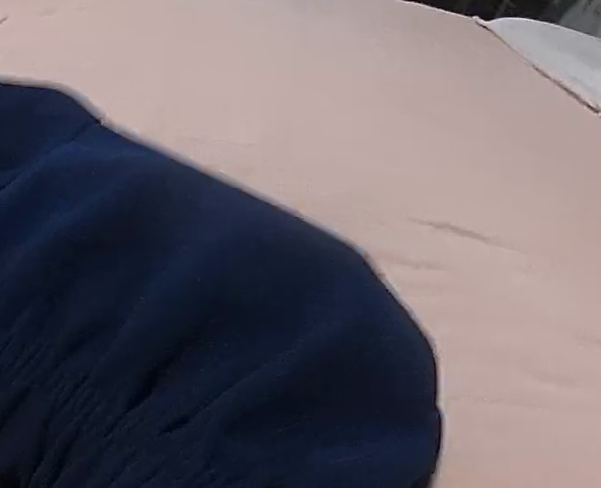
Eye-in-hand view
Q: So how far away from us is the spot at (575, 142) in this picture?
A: About 19.8in
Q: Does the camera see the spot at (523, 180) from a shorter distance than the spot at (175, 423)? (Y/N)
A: N
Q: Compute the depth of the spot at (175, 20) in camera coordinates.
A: About 23.6in
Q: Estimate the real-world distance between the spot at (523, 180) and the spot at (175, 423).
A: About 13.2in
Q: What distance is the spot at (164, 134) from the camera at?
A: About 12.6in
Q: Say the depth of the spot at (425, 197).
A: About 12.1in
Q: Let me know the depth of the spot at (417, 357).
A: About 5.1in
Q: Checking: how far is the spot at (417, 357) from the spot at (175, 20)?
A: About 22.7in
